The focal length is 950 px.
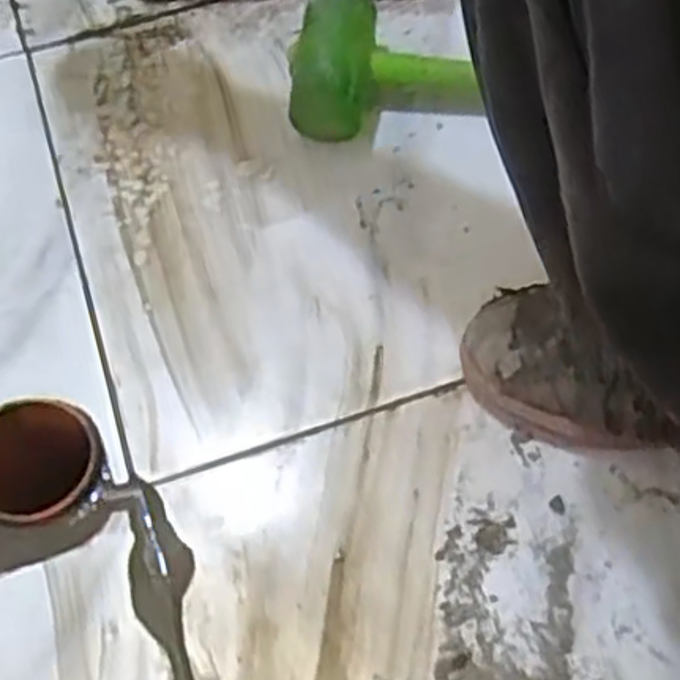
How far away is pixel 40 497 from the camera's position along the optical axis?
0.600m

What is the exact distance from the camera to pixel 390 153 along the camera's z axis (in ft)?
2.358

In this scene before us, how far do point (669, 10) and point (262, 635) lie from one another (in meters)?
0.425

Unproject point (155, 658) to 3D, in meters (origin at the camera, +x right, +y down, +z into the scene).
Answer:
(-0.109, 0.188, 0.566)

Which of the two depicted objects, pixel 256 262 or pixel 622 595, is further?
pixel 256 262

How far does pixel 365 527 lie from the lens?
600 millimetres

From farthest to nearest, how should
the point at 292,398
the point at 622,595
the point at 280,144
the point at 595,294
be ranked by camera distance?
the point at 280,144 > the point at 292,398 > the point at 622,595 > the point at 595,294

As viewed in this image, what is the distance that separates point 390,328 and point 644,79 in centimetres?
37.2

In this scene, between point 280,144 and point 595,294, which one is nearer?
point 595,294

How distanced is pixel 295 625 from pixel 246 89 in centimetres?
41.6

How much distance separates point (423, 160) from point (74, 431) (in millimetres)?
322

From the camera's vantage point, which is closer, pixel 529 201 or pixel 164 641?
pixel 529 201

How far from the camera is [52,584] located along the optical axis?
586mm

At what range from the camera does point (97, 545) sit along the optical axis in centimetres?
59.6

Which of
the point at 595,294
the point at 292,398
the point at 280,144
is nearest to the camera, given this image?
the point at 595,294

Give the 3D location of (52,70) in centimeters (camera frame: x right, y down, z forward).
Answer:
(-23.1, -21.7, 76.1)

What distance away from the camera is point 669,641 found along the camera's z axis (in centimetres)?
55.9

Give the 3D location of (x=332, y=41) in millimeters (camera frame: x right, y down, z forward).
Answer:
(-6, -220, 693)

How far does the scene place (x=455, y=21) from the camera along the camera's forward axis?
78.5 cm

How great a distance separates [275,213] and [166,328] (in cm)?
12.0

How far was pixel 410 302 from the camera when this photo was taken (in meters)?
0.668

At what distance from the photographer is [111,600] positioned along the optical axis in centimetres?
58.4
